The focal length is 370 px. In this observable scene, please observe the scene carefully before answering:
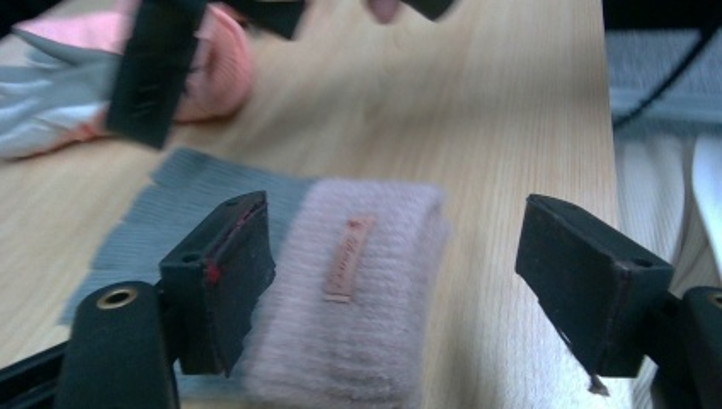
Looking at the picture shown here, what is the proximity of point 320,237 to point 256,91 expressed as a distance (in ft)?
0.487

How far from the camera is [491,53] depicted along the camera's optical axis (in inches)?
9.41

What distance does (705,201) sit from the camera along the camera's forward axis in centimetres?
17.9

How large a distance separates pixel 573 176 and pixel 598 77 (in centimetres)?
7.9

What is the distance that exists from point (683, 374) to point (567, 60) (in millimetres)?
210

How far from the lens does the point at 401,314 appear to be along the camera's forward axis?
5.52 inches

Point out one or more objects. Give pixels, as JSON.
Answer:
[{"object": "small tan label", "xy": [346, 258]}]

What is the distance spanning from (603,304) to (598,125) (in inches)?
5.82

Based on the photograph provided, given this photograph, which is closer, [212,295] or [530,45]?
[212,295]

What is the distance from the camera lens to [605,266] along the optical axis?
2.70 inches

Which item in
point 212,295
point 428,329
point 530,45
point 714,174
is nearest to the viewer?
point 212,295

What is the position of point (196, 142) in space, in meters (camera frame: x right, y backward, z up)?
(-0.105, -0.235, 0.040)

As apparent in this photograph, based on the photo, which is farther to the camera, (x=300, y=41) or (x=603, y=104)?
(x=300, y=41)

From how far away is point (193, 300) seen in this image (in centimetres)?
6.8

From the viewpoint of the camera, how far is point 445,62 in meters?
0.242

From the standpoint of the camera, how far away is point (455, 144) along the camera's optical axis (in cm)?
19.4

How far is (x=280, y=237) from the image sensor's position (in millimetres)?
167

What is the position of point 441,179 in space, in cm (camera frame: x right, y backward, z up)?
(3.9, -18.0, 1.2)
